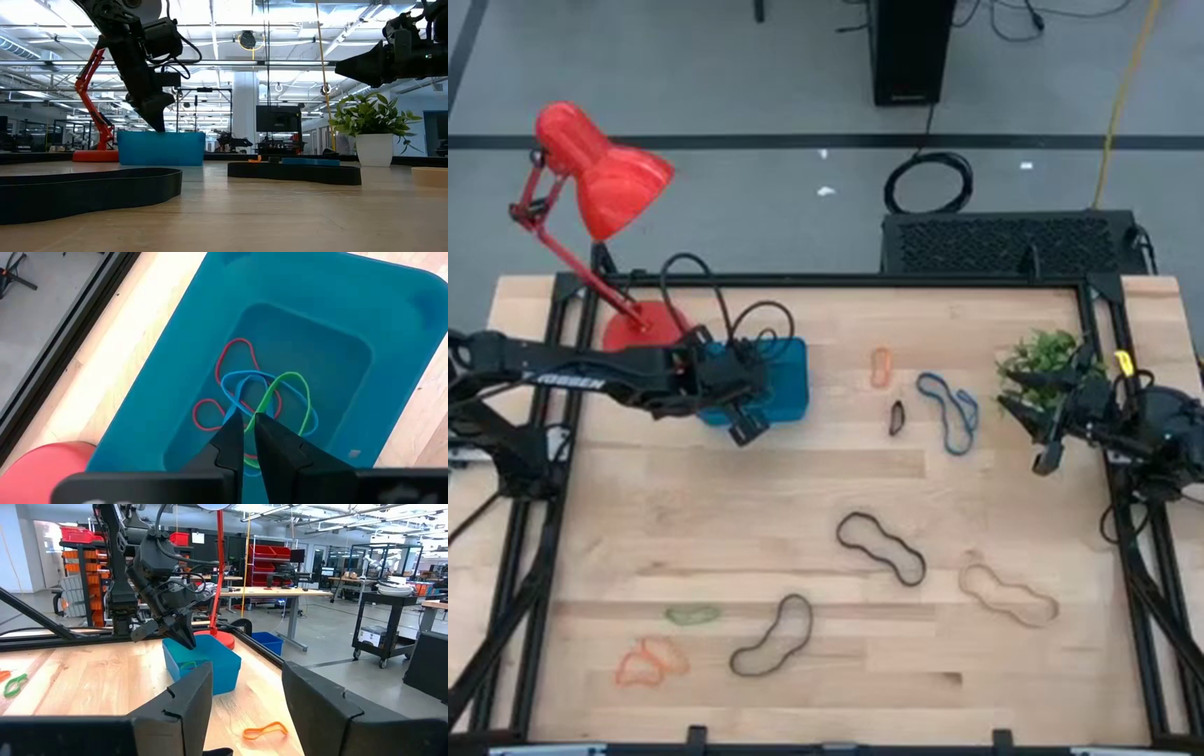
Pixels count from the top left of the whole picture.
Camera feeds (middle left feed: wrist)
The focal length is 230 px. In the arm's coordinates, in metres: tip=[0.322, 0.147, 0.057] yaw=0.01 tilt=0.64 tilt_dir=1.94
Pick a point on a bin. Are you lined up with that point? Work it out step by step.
Bin: at (392, 343)
Going straight down, the gripper lands at: (261, 425)
Gap right in the image ≈ 0.084 m
Gap up in the image ≈ 0.048 m
Image right, in the arm's axes = (cos(yaw), sin(yaw)) = (cos(0.01), sin(0.01)) = (1.000, 0.010)
Image up, in the arm's axes = (-sin(yaw), cos(yaw)) = (-0.010, 1.000)
Move = gap right × image right + gap up × image up = 0.084 × (1.000, 0.010) + 0.048 × (-0.010, 1.000) = (0.084, 0.049) m
Target = tip + move = (0.322, 0.147) + (0.084, 0.049) = (0.406, 0.196) m
Distance to move = √(0.084² + 0.049²) = 0.097 m
Lined up (within 0.02 m)? 0.097 ≥ 0.02, so no
